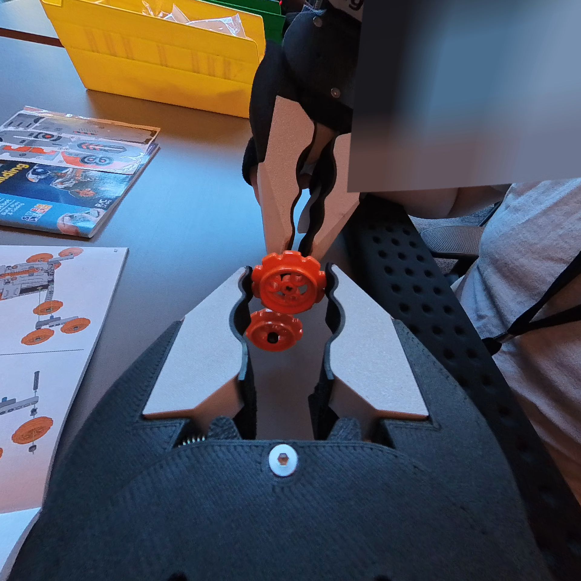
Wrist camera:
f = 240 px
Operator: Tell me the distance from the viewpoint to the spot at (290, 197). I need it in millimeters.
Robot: 135 mm
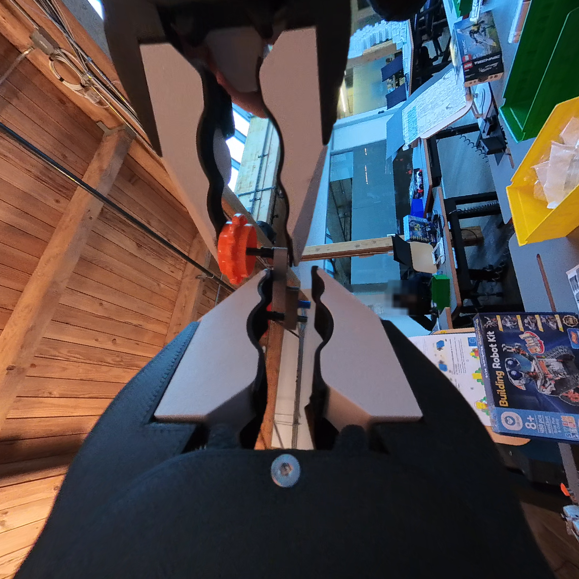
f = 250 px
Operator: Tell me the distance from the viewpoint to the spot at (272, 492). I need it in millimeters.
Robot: 47 mm
